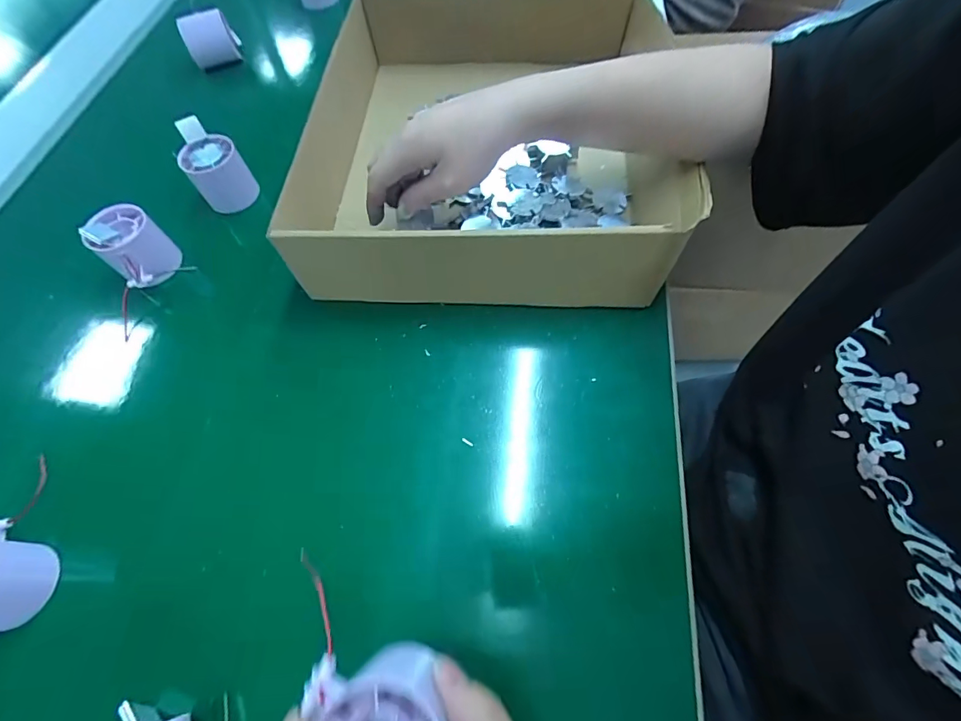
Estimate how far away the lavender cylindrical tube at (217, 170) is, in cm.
44.4
